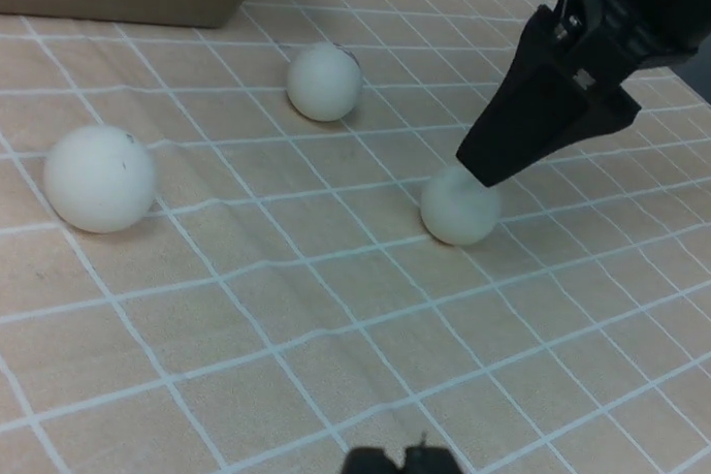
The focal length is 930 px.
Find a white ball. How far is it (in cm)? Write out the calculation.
Position in the image: (101, 162)
Endpoints: (43, 179), (155, 179)
Size in pixels = 155 - 43 = 112 px
True size: about 3.8 cm
Depth = focal length * true size / size in pixels = 930 * 3.8 / 112 = 31.6 cm
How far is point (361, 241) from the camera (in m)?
0.425
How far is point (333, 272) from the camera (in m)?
0.398
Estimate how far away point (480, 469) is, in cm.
35.2
